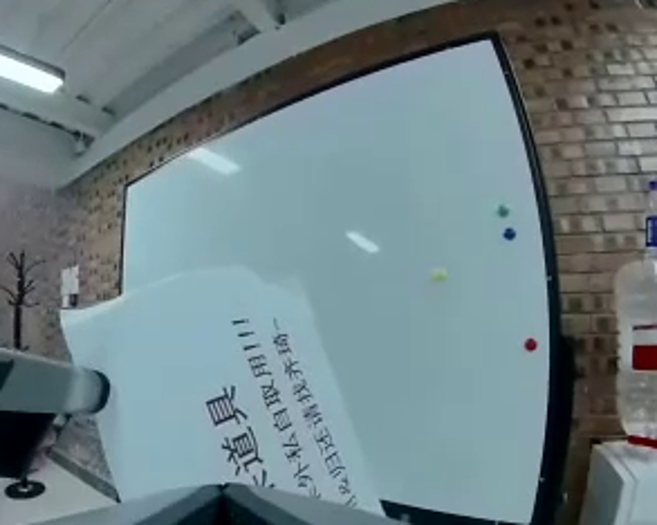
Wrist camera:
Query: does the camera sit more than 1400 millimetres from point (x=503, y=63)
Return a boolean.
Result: false
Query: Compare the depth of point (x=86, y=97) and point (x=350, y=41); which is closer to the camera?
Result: Point (x=350, y=41).
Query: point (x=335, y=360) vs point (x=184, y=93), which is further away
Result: That would be point (x=184, y=93).
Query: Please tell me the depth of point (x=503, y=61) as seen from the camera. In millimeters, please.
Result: Roughly 597 millimetres.
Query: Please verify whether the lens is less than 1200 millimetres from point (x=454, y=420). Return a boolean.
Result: true
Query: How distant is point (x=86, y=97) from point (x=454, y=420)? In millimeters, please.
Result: Roughly 2627 millimetres.
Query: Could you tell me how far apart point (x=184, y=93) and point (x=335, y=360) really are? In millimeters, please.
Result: I'd say 1742 millimetres.
